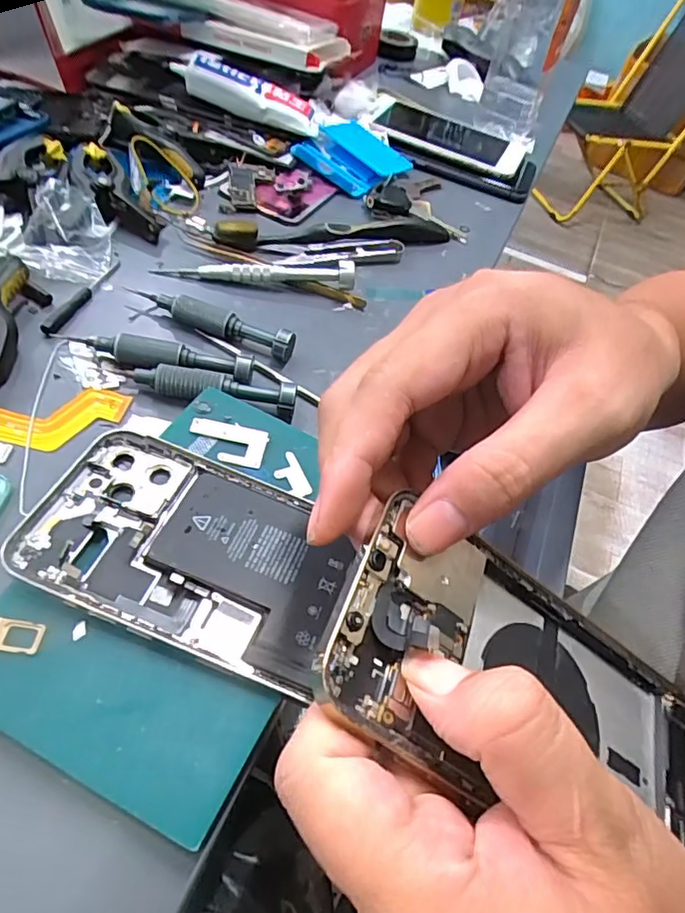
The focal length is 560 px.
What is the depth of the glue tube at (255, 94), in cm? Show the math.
Edge pixels: (169, 63), (318, 131)
Real size across the view: about 13.9 cm
Size in pixels = sqrt((318 - 169)^2 + (131 - 63)^2) = 164 px
Depth = focal length * real size / size in pixels = 560 * 13.9 / 164 = 47.5 cm
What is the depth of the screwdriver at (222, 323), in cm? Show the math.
Edge pixels: (128, 290), (291, 355)
Real size across the view: about 10.4 cm
Size in pixels = sqrt((291 - 128)^2 + (355 - 290)^2) = 175 px
Depth = focal length * real size / size in pixels = 560 * 10.4 / 175 = 33.3 cm
